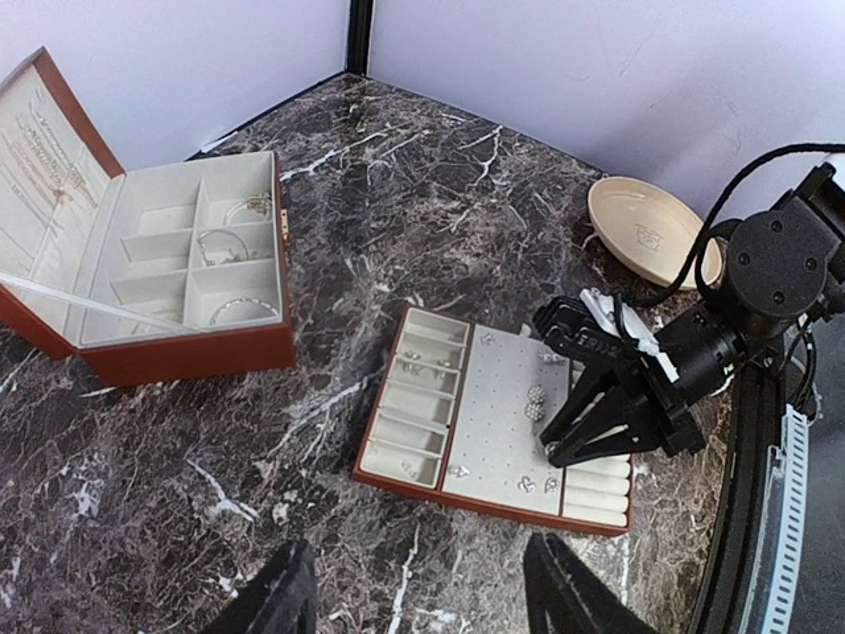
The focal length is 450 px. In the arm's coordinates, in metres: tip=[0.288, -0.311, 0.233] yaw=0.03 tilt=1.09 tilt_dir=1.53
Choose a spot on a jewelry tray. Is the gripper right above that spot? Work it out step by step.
Jewelry tray: pixel (450, 439)
Going straight down, the gripper lands at: (376, 601)
Gap right in the picture ≈ 0.049 m
Gap up in the picture ≈ 0.116 m
Picture right, in the arm's axes = (cos(yaw), sin(yaw)) = (cos(0.03), sin(0.03)) = (1.000, 0.030)
Picture up, in the arm's axes = (-sin(yaw), cos(yaw)) = (-0.030, 1.000)
Move = gap right × picture right + gap up × picture up = 0.049 × (1.000, 0.030) + 0.116 × (-0.030, 1.000) = (0.046, 0.117) m
New position = tip + move = (0.288, -0.311) + (0.046, 0.117) = (0.334, -0.194) m
Distance to move = √(0.046² + 0.117²) = 0.126 m
Lined up (within 0.02 m)? 0.126 ≥ 0.02, so no
